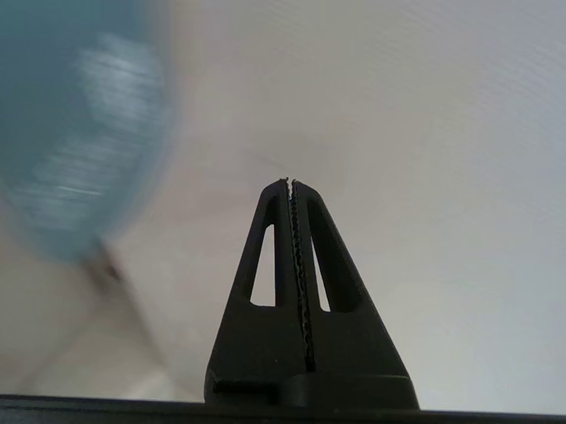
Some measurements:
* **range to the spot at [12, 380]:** 81.2 cm
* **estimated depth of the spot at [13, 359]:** 78.3 cm
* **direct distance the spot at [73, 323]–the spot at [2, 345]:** 19.2 cm
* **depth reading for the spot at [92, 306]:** 95.9 cm
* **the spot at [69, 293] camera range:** 85.4 cm
